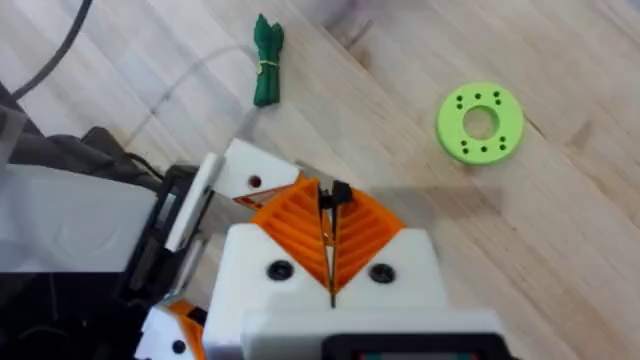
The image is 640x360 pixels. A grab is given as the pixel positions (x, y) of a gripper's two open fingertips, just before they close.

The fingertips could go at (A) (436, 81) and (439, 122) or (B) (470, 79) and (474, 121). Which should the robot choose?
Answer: B

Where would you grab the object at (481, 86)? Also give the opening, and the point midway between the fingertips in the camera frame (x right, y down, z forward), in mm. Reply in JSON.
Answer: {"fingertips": [[475, 125], [503, 167]], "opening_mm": 54, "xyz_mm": [181, -31, 401]}

